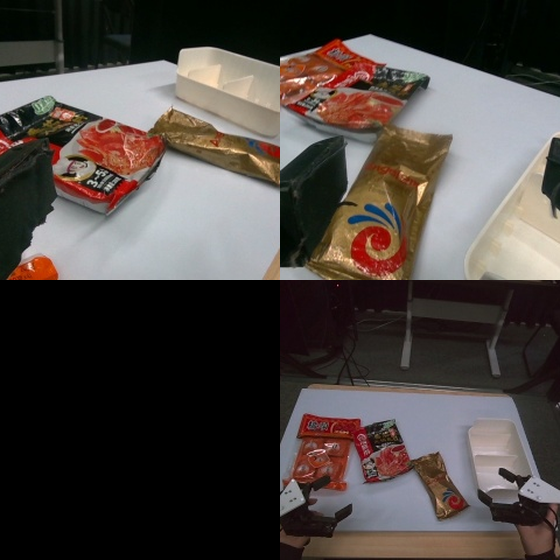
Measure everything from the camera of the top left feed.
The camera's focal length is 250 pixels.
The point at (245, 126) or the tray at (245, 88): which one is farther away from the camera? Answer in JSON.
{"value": "tray at (245, 88)"}
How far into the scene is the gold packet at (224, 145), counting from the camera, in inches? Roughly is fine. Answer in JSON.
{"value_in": 13}
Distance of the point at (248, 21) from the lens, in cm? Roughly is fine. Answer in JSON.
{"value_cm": 90}
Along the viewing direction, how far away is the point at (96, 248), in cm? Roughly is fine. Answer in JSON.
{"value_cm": 21}
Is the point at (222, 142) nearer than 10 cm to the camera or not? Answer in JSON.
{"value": false}
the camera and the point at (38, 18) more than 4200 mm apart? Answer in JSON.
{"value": false}
